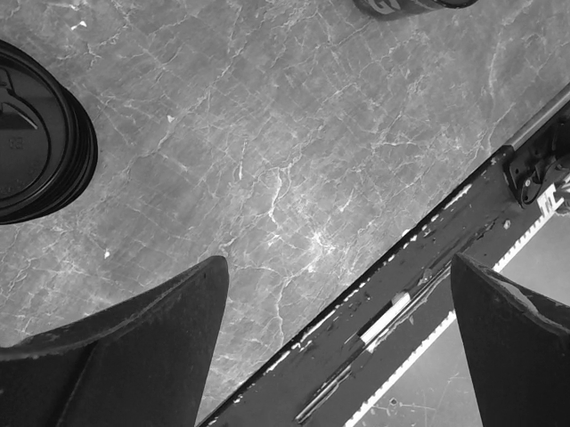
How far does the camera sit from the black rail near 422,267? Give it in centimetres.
42.0 cm

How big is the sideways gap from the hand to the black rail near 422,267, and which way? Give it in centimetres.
9.0 cm to the right

